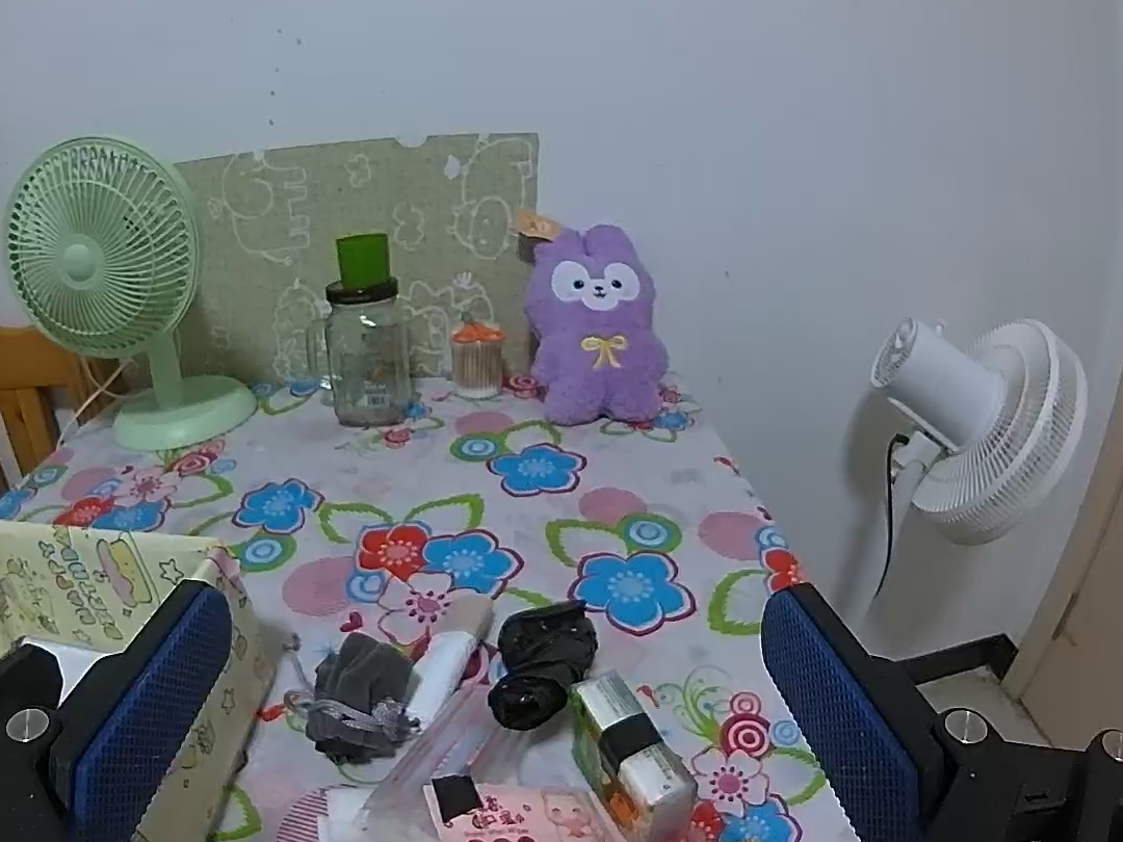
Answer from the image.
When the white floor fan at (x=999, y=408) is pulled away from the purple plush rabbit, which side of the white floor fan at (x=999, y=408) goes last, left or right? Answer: left
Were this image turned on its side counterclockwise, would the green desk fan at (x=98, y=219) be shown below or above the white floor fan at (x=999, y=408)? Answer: below
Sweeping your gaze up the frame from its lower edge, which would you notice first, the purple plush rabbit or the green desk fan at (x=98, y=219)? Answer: the purple plush rabbit
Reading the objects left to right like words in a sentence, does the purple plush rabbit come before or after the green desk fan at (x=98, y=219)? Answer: after
